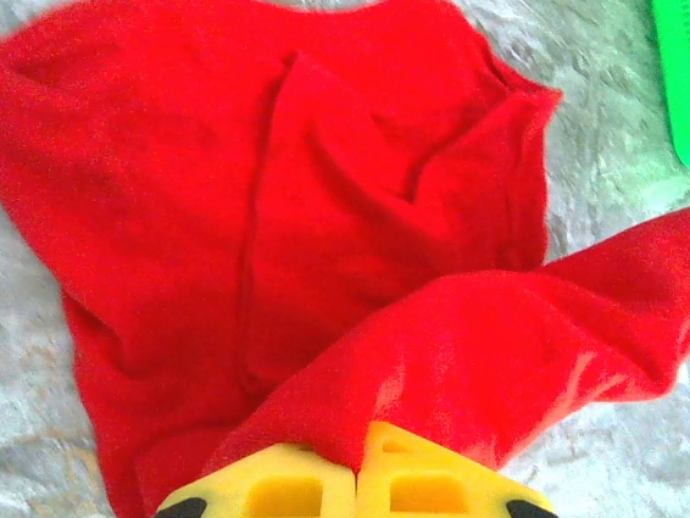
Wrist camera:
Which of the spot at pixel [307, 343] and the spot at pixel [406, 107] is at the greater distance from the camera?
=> the spot at pixel [406, 107]
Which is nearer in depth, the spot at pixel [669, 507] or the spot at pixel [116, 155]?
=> the spot at pixel [116, 155]
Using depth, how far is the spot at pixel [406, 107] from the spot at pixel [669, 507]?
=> 42.4 centimetres
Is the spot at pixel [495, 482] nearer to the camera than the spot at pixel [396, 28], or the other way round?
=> the spot at pixel [495, 482]
